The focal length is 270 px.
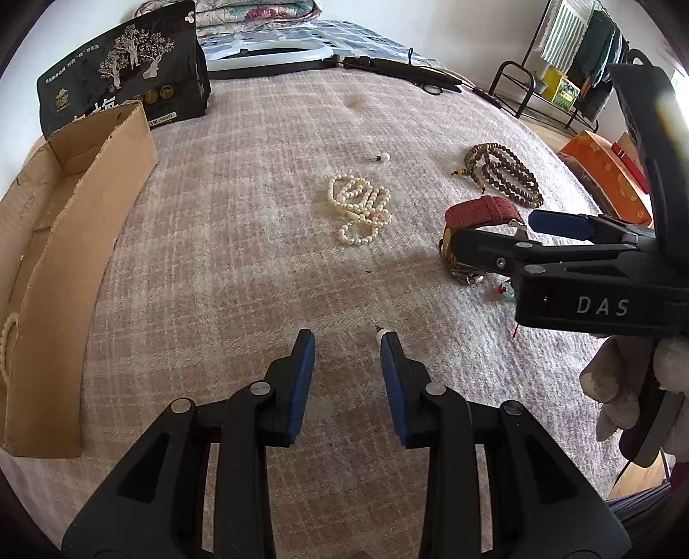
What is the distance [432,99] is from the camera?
1.081 ft

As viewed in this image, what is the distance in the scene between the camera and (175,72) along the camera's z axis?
175mm

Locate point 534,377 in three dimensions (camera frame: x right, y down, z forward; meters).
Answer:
(0.126, 0.071, 0.133)

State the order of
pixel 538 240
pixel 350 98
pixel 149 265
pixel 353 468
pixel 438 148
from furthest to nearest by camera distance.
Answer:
pixel 350 98, pixel 438 148, pixel 538 240, pixel 149 265, pixel 353 468

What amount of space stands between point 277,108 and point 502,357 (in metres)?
0.31

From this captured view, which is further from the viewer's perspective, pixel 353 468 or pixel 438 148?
pixel 438 148

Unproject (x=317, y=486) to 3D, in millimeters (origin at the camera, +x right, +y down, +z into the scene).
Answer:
(-13, 101, 93)

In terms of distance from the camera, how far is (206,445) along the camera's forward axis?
59mm

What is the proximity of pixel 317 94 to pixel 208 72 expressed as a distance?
201mm

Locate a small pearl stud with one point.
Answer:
[380,334]

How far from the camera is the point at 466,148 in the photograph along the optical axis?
255mm

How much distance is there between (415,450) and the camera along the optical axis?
10.7cm

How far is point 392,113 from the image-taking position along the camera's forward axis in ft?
0.89

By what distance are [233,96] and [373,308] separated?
0.31m

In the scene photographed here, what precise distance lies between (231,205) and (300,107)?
0.532 ft

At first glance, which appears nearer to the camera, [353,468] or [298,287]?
[353,468]

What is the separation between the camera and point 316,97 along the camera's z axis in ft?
0.89

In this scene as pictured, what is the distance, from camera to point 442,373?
12.9 centimetres
